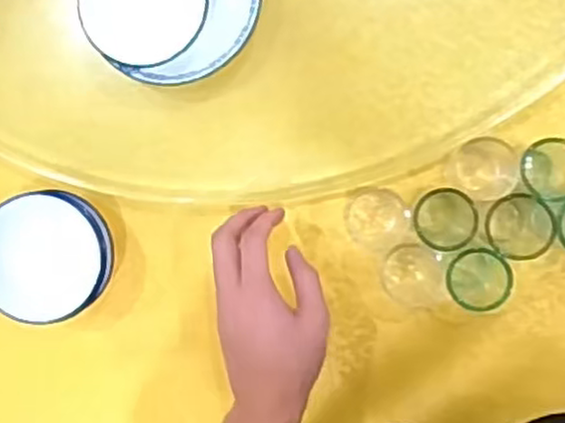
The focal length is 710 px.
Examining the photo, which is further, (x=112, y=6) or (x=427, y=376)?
(x=427, y=376)

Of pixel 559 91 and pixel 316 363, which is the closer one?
pixel 316 363

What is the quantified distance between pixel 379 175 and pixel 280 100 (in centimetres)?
11.3

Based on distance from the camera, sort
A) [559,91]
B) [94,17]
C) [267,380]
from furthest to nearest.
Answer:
1. [559,91]
2. [94,17]
3. [267,380]

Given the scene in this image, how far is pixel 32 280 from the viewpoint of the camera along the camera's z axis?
2.091 feet

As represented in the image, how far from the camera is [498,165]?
0.665 meters

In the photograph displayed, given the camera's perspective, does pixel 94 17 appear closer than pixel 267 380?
No

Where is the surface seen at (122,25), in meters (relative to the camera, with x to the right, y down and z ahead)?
(-0.140, -0.163, 0.603)

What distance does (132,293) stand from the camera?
0.700 m

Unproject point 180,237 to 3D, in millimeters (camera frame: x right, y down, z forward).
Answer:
(-98, 24, 679)

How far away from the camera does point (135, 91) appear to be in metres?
0.662

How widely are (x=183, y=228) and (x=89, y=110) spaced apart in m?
0.147

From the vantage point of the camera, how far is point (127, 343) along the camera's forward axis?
0.713m

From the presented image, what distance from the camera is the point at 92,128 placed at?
672 millimetres

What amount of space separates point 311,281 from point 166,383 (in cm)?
23.3

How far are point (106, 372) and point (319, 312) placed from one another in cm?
27.6

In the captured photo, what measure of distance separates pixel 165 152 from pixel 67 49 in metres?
0.144

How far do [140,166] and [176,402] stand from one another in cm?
24.1

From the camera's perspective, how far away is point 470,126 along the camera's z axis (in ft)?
2.182

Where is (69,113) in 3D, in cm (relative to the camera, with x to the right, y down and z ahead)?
(-20.9, -9.6, 67.5)

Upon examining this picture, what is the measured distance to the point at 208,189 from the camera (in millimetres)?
668

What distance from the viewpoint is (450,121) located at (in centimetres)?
66.3

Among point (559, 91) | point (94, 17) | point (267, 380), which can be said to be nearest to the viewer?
point (267, 380)
